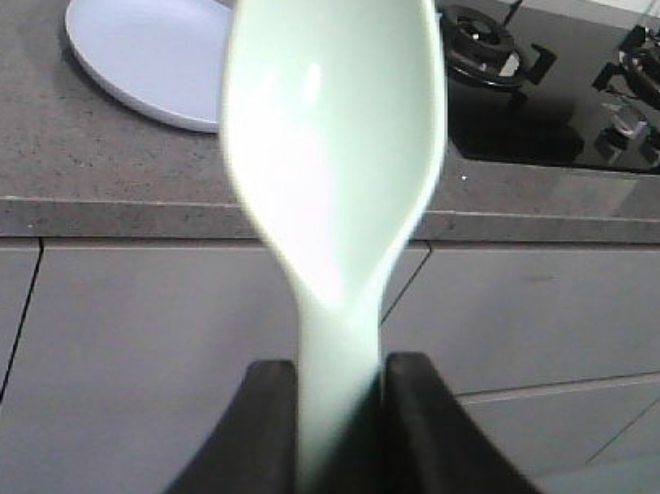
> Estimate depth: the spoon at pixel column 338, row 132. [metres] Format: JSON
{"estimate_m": 0.142}
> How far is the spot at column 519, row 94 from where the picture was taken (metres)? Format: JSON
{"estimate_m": 1.055}
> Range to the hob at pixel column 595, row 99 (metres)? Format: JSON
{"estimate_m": 1.149}
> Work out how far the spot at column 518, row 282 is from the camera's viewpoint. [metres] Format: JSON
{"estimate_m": 0.972}
